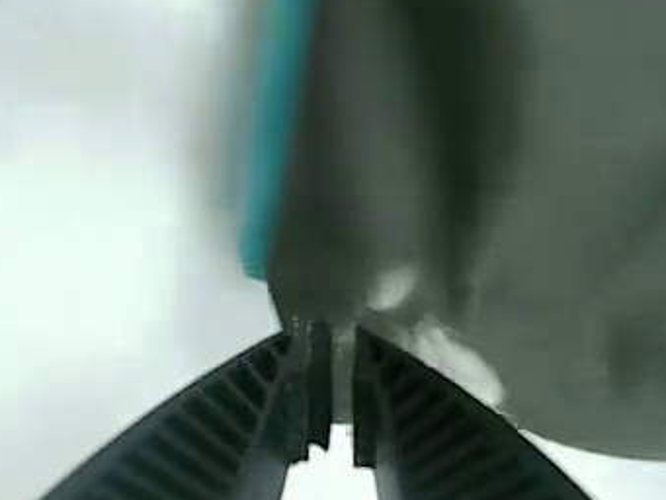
**Question:** Given pixel (459, 321) and pixel (184, 333), return the one closer to the camera.
**Answer:** Pixel (459, 321).

**Question:** How far from the camera would you say pixel (405, 452) is?
**Answer:** About 10.5 cm.

**Question:** I'm trying to tell which is farther from the camera, pixel (416, 473) or pixel (327, 51).
**Answer:** Pixel (327, 51).

**Question:** Depth estimate for pixel (592, 165), please.
**Answer:** About 12.8 cm.

**Question:** Is pixel (166, 288) less than 10 cm out from the lens? (yes/no)
**Answer:** No.

